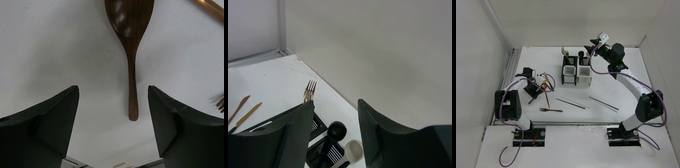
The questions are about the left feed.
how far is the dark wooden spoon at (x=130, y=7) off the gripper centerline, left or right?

0.013 m to the right.

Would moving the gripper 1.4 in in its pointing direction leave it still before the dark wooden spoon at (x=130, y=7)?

Nope.

